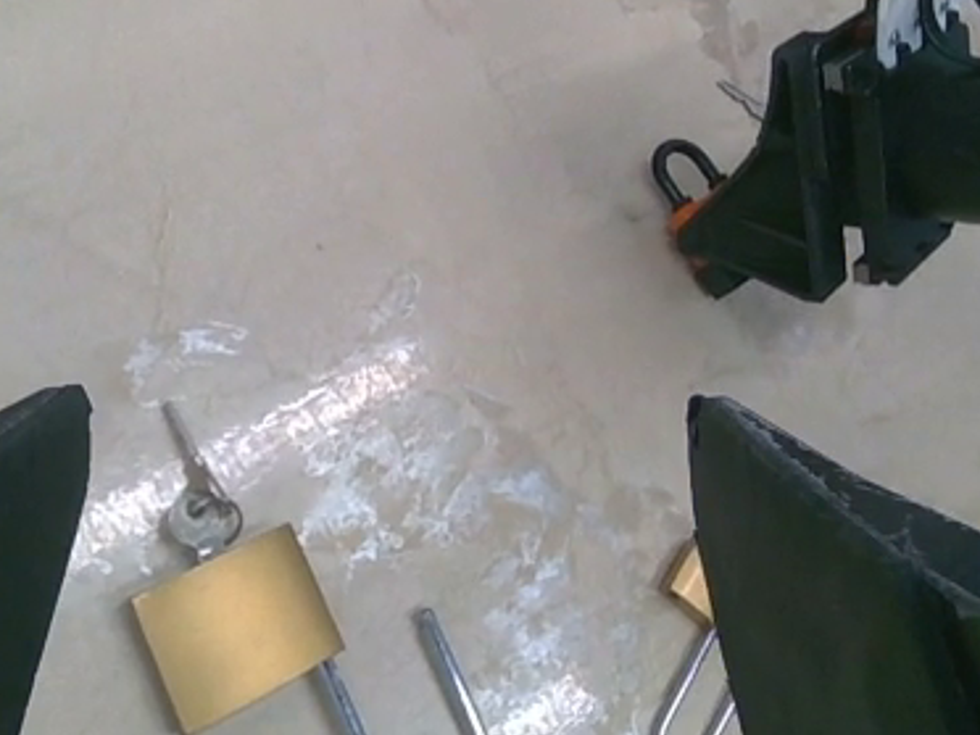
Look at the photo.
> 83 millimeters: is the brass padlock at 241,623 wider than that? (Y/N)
N.
